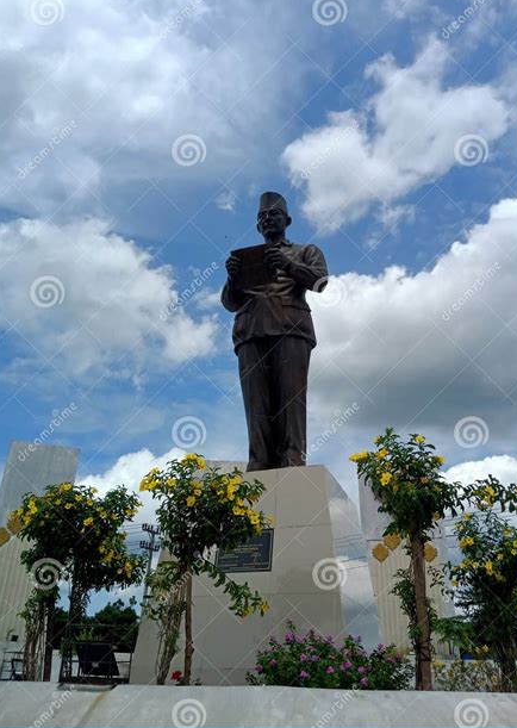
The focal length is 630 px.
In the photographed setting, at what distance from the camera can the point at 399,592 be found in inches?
271

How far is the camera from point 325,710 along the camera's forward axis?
351 cm

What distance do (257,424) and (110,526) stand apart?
2.23 metres

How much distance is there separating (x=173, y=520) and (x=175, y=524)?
0.16 ft

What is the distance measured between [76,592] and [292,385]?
337 centimetres

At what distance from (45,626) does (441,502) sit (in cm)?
395

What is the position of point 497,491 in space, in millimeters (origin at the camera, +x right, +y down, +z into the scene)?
(2211, 1180, 5822)

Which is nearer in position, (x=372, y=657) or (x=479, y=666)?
(x=372, y=657)

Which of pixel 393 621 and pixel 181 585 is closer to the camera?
pixel 181 585

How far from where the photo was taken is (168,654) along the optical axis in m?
4.97

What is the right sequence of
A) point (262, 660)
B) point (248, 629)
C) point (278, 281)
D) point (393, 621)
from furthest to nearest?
point (393, 621) → point (278, 281) → point (248, 629) → point (262, 660)

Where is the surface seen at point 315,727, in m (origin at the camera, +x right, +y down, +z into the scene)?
(0.31, 1.99, 3.43)

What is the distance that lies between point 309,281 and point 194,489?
3.51 m

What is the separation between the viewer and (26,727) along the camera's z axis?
3817 mm

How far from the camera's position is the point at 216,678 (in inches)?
230

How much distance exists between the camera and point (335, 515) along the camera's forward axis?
6604 mm

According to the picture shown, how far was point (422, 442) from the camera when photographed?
18.4 feet

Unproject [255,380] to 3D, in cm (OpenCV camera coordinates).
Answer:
(-4, 21, 795)

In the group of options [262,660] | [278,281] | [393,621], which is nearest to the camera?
[262,660]

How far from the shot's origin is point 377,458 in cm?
569

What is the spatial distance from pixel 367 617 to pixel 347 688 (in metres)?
1.54

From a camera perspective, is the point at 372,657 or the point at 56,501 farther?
the point at 56,501

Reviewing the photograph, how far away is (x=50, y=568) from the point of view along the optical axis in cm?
625
